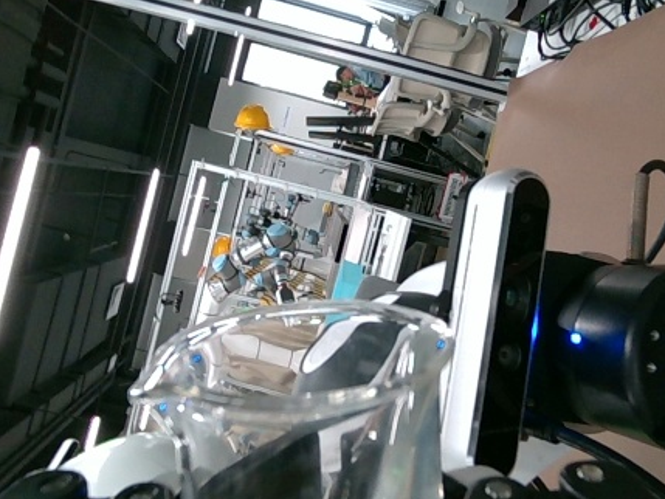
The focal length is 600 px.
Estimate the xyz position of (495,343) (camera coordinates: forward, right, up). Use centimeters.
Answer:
(19.0, 5.2, -3.0)

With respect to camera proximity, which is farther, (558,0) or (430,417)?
(558,0)

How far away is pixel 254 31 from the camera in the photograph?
1279 mm

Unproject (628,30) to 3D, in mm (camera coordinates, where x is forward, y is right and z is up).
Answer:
(785, 411, 304)

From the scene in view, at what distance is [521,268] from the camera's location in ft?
0.640

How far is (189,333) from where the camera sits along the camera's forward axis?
0.447 ft

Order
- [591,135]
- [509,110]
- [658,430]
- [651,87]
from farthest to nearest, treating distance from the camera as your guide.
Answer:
1. [509,110]
2. [591,135]
3. [651,87]
4. [658,430]

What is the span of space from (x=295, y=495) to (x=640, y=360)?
0.446ft

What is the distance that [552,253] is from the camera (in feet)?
0.755

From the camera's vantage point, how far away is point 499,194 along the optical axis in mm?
193

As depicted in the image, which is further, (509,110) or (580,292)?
(509,110)

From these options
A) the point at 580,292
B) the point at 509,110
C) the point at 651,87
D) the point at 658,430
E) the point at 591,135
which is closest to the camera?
the point at 658,430

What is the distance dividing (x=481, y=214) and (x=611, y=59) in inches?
29.85

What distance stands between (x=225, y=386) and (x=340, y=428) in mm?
36

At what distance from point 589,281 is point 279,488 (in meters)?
0.163

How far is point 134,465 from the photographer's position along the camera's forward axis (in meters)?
0.425

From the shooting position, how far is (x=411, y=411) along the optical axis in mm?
111

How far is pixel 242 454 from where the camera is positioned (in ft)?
0.338

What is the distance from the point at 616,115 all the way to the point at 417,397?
0.781 m

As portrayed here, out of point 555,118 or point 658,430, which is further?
point 555,118

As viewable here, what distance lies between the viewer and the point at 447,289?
8.28 inches

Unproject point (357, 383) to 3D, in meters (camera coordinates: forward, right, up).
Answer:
(0.140, 0.006, -0.031)
